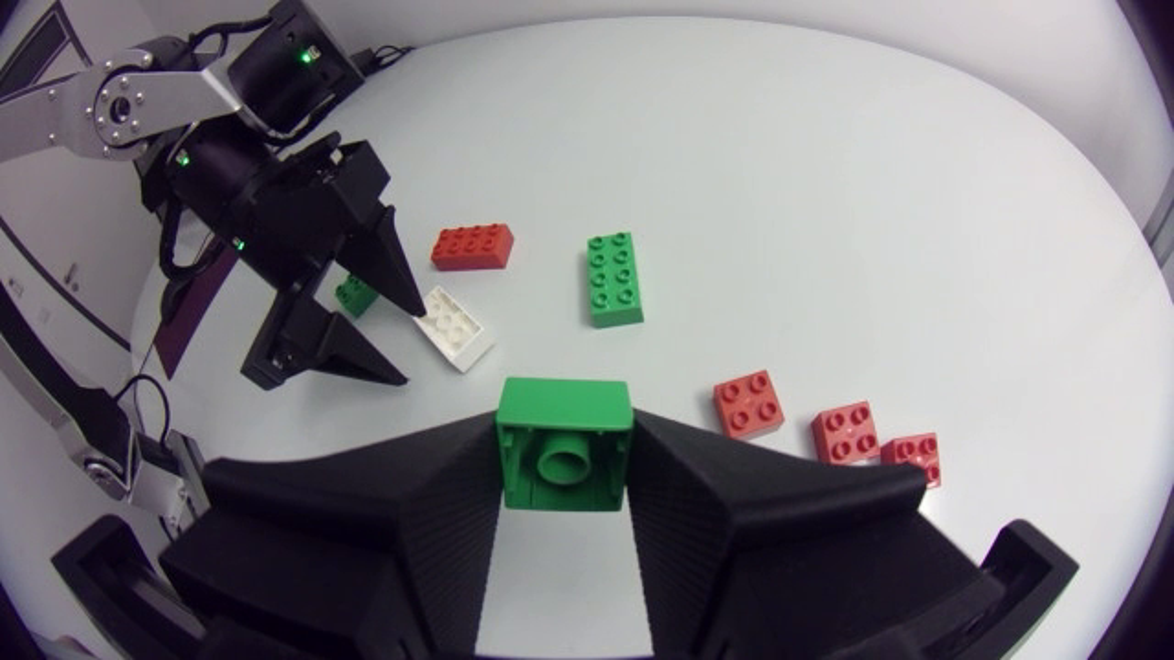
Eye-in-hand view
Jaw opening for the long green brick at (617,277)?
roughly 33 mm
how far between the long green brick at (617,277) and the small green brick at (564,407)
Close to 177 mm.
Pick the farther one: the small green brick at (564,407) or the long green brick at (617,277).
That's the long green brick.
